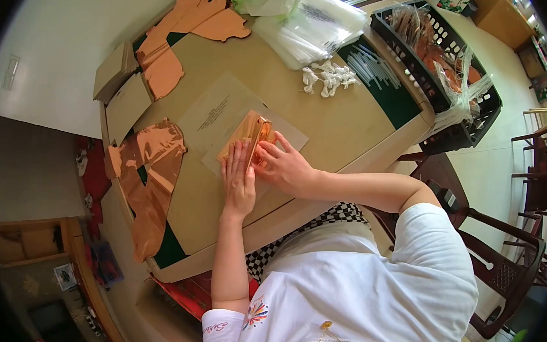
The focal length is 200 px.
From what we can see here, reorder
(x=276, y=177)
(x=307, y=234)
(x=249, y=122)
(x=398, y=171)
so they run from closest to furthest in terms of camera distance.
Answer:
1. (x=276, y=177)
2. (x=249, y=122)
3. (x=307, y=234)
4. (x=398, y=171)

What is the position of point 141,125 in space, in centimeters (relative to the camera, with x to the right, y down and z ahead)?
(-39.3, -13.1, 47.7)

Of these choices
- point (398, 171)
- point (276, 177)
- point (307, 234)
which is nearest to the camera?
point (276, 177)

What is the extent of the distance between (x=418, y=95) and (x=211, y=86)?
1.756 ft

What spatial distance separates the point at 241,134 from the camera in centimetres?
42.1

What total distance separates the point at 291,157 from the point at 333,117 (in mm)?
136

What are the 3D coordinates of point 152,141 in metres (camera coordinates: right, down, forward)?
(-0.335, -0.080, 0.464)

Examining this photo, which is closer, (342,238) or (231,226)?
(231,226)

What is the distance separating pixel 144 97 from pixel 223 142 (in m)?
0.30

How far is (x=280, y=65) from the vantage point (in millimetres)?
419

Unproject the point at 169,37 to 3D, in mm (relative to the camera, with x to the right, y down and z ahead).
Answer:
(-364, -457, 492)

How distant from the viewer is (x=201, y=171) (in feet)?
1.45

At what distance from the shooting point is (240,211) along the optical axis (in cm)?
36.6

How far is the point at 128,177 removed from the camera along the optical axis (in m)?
0.49

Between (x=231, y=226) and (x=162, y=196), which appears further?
(x=162, y=196)

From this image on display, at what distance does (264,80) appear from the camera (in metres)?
0.42

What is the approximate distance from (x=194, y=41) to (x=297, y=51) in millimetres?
323

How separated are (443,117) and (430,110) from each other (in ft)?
0.16

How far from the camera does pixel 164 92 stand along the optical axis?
1.545 ft

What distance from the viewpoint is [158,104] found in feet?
1.56

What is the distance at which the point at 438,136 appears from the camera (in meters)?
0.44

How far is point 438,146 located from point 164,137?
0.83 metres
